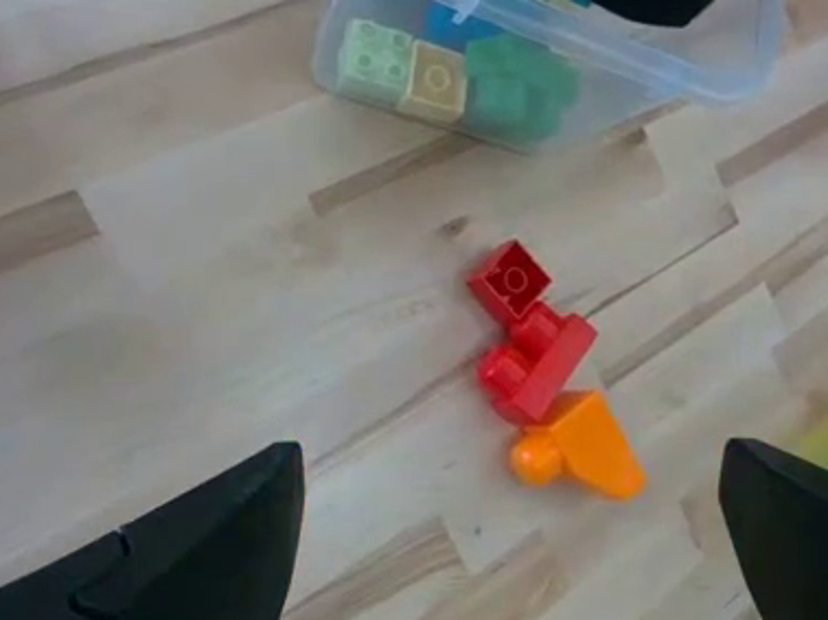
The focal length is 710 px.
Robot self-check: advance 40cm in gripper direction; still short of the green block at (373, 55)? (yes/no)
No.
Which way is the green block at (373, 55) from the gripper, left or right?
Left.
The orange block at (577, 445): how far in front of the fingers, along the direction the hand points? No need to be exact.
Approximately 24cm.
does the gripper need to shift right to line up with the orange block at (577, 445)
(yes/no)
Yes.
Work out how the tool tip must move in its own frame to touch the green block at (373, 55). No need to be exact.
Left by 5cm, then up by 7cm, then forward by 28cm.
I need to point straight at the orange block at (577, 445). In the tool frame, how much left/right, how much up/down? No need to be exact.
Right by 5cm, then down by 13cm.
